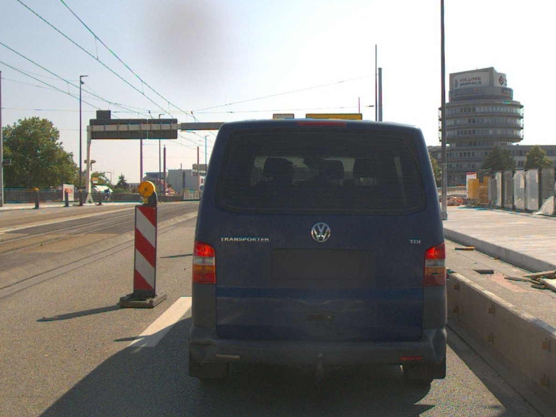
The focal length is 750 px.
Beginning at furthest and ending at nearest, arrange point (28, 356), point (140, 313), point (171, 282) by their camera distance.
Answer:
point (171, 282), point (140, 313), point (28, 356)

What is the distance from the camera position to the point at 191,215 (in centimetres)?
3162

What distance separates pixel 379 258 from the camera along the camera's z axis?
16.4 ft

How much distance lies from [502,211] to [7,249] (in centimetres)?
2236

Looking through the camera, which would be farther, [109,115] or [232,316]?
[109,115]

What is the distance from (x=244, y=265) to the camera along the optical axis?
5.07 m

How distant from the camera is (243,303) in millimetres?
4990

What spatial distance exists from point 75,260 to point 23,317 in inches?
230

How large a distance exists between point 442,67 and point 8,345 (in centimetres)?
2341

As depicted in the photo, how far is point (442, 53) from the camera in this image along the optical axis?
27.9m

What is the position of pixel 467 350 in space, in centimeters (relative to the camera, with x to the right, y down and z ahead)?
(181, 128, 708)

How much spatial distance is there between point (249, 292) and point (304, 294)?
1.22 ft

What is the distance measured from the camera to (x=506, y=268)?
14.3 metres

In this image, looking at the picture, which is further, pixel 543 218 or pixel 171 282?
pixel 543 218

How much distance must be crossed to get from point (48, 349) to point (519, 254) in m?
11.0

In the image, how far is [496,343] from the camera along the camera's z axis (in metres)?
6.68

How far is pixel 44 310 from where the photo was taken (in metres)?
9.04

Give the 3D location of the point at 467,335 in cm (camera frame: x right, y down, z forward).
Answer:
(190, 122, 748)

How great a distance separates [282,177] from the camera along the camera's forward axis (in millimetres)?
5087

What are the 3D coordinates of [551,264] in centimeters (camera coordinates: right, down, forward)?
(495, 97, 1334)

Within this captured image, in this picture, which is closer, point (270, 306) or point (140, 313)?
point (270, 306)

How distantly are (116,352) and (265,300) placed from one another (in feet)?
8.01

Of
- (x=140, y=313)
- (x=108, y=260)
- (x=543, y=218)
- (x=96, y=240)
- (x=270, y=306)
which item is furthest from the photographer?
(x=543, y=218)
